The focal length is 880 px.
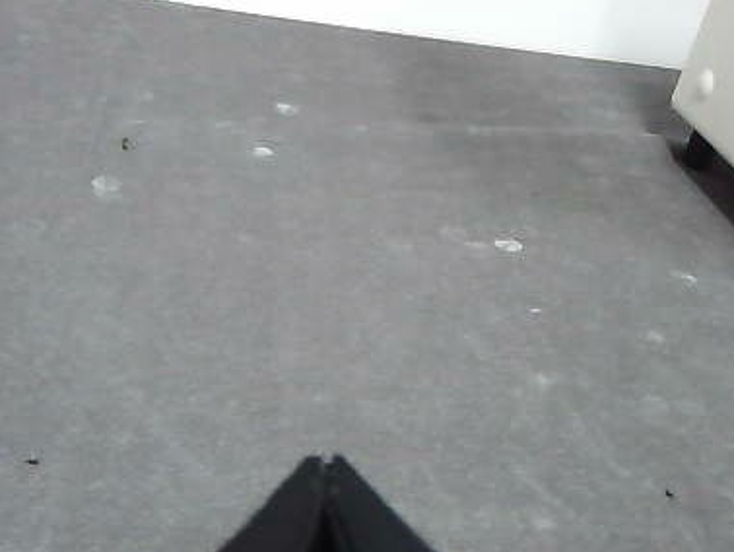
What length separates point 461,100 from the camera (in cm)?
63.3

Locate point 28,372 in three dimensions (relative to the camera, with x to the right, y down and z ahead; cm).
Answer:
(-12.1, 3.4, 30.8)

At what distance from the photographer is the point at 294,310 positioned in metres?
0.373

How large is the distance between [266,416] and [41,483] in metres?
0.080

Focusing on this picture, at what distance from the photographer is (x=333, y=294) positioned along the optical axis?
1.275ft

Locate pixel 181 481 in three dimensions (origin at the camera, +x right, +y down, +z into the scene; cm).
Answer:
(-6.0, 6.6, 27.9)

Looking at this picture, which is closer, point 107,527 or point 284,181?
point 107,527

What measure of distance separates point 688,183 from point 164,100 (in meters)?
0.331

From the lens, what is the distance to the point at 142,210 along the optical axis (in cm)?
42.0

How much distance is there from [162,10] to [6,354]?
17.20 inches

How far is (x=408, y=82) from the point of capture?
0.641 meters

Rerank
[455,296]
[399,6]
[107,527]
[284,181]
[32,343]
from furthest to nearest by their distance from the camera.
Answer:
[399,6] > [284,181] > [455,296] > [32,343] > [107,527]

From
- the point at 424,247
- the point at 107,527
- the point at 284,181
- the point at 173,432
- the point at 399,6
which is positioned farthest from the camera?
the point at 399,6

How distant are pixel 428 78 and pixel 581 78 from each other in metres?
0.142

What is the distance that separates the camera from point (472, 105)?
625mm

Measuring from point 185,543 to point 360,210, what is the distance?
23.8 cm

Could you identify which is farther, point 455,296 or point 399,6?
point 399,6

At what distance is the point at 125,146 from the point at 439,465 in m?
0.265

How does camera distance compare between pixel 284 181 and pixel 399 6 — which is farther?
pixel 399 6

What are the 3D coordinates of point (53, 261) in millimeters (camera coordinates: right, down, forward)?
(-133, -6, 368)

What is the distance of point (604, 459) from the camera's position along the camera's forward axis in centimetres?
32.8

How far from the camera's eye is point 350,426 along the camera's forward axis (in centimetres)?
31.6

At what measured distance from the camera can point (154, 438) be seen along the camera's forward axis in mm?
293
